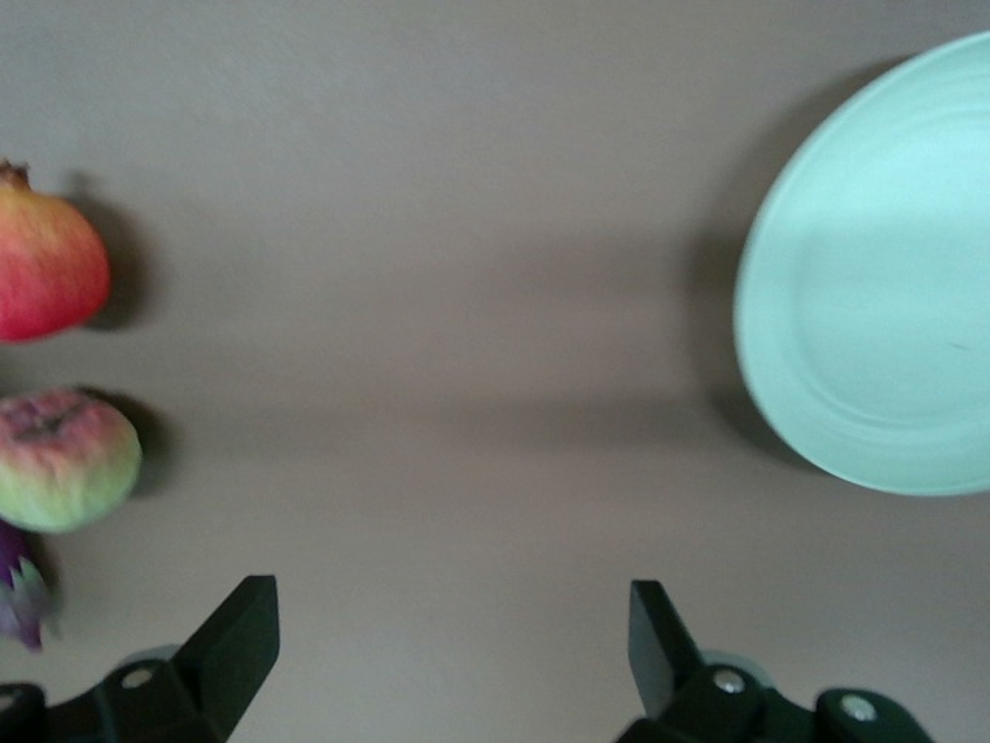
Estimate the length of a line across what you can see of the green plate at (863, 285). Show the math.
Physical span ≈ 20.2 cm
Edges: (862, 90), (862, 483)
Span in the image = 483 - 90 = 393 px
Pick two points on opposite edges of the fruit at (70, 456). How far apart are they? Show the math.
Physical span ≈ 8.0 cm
Edges: (70, 389), (70, 530)
Span in the image = 530 - 389 = 141 px
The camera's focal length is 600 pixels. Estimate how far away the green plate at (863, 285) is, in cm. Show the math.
Distance = focal length · physical span / span in the image = 600 · 20.2 / 393 = 30.8 cm
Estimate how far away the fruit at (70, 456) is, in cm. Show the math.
Distance = focal length · physical span / span in the image = 600 · 8.0 / 141 = 34.0 cm
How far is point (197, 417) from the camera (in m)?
0.364
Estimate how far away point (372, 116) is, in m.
0.302
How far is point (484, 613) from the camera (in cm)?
39.9
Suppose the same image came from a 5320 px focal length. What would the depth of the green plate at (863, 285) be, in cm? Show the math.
Distance = focal length · physical span / span in the image = 5320 · 20.2 / 393 = 273.4 cm
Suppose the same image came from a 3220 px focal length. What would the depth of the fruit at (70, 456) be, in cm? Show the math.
Distance = focal length · physical span / span in the image = 3220 · 8.0 / 141 = 182.7 cm
